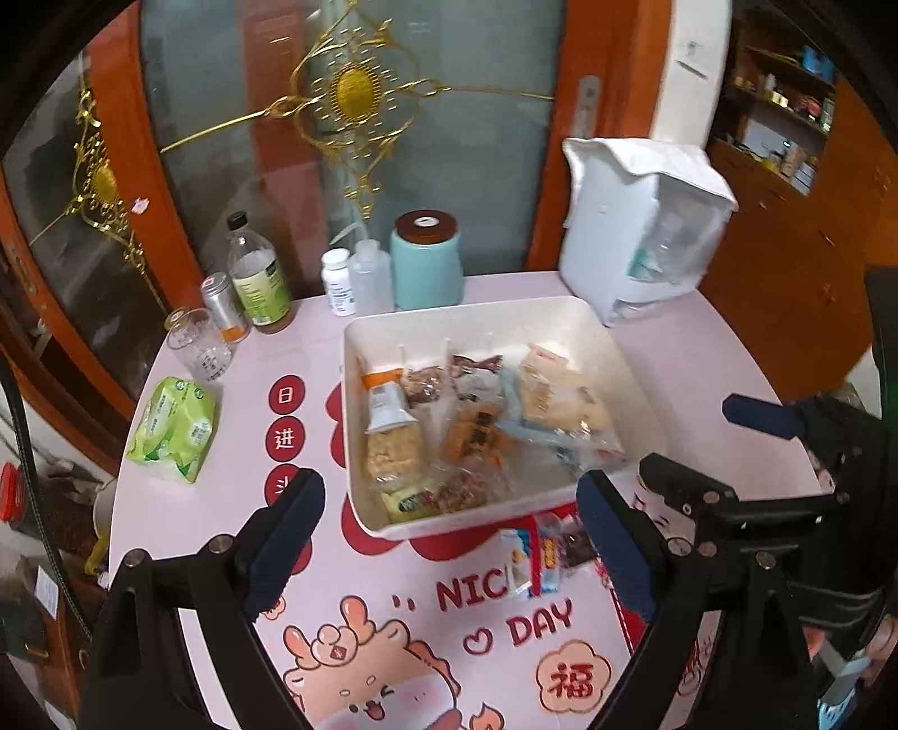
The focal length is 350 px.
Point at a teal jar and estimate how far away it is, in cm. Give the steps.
Location: (428, 277)
Opposite edges: (392, 261), (459, 256)
Size in pixels = √((459 - 392)² + (261 - 256)²) = 67 px
Real size ≈ 9.4 cm
Distance from the camera = focal length × real size / size in pixels = 350 × 9.4 / 67 = 49.1 cm
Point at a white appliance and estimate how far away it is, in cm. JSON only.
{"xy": [650, 214], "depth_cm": 34.7}
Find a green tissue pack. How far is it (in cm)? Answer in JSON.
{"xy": [173, 437], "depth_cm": 33.6}
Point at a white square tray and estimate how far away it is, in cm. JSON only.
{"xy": [562, 325], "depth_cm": 46.3}
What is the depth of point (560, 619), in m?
0.274
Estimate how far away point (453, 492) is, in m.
0.320
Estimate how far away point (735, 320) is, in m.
1.406
